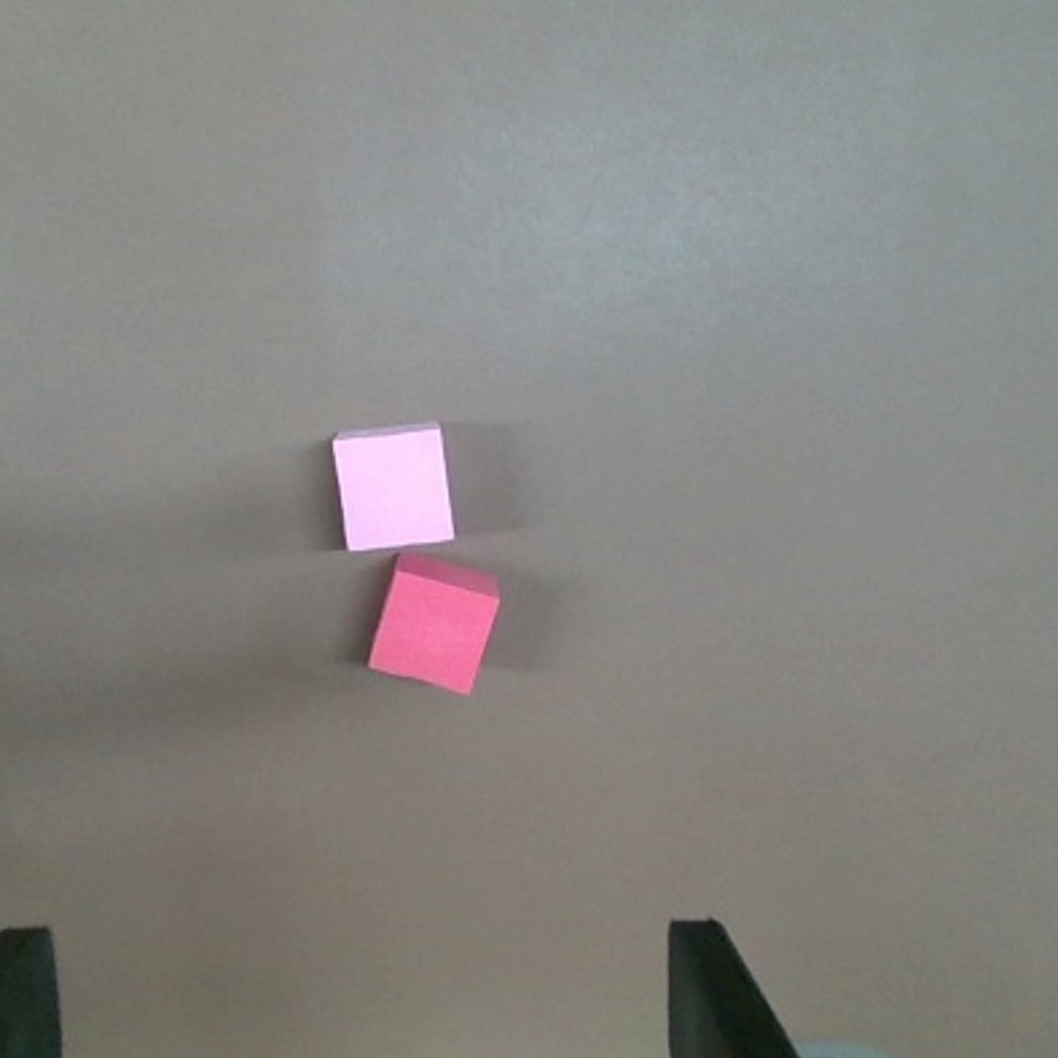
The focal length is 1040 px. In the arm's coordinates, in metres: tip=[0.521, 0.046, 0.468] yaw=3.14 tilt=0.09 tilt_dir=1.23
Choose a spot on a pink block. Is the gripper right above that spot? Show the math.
Pink block: pixel (441, 605)
Spot straight below the gripper: (428, 521)
Gap right in the image ≈ 0.007 m
Gap up in the image ≈ -0.049 m
Image right, in the arm's axes = (cos(yaw), sin(yaw)) = (cos(3.14), sin(3.14)) = (-1.000, 0.002)
Image up, in the arm's axes = (-sin(yaw), cos(yaw)) = (-0.002, -1.000)
Move = gap right × image right + gap up × image up = 0.007 × (-1.000, 0.002) + (-0.049) × (-0.002, -1.000) = (-0.007, 0.049) m
Target = tip + move = (0.521, 0.046) + (-0.007, 0.049) = (0.514, 0.095) m
Length of the move = √((-0.007)² + 0.049²) = 0.049 m
Lined up (within 0.02 m)? 0.049 ≥ 0.02, so no
